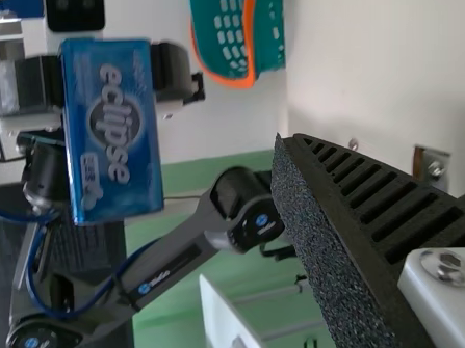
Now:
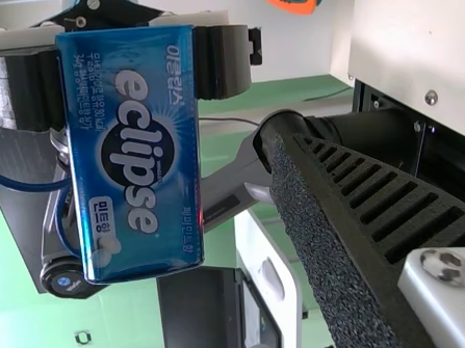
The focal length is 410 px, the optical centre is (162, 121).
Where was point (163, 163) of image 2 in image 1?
[133, 130]
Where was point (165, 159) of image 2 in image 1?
[134, 127]
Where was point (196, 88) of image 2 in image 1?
[153, 82]
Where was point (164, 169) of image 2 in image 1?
[133, 134]
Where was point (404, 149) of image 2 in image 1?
hidden
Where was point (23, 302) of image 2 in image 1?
out of view
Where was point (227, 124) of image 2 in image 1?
[189, 202]
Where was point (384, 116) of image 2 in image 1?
hidden
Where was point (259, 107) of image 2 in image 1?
hidden
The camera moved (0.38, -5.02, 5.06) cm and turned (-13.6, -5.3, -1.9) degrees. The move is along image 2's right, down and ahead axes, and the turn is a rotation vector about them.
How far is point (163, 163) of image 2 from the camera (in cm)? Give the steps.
Same point in image 1: (133, 130)
Lens distortion: small
Without the rotation = (133, 130) rotated by (13.6, 5.3, 1.9) degrees = (172, 31)
Shift in y = 31 - 163 = -132 px
Pixels from centre = 31 - 121 = -90 px
Depth = (focal length · move down - pixels from centre · move ahead) / shift = (410 · (-5.02) - (-90) · 5.06) / (-132) = (-2058.2 - (-455.4)) / (-132) = -1602.8 / (-132) = 12.1 cm
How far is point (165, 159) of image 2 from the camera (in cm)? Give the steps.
Same point in image 1: (134, 127)
Lens distortion: small
Without the rotation = (134, 127) rotated by (13.6, 5.3, 1.9) degrees = (173, 28)
Shift in y = 28 - 159 = -131 px
Pixels from centre = 28 - 121 = -93 px
Depth = (focal length · move down - pixels from centre · move ahead) / shift = (410 · (-5.02) - (-93) · 5.06) / (-131) = (-2058.2 - (-470.58)) / (-131) = -1587.62 / (-131) = 12.1 cm
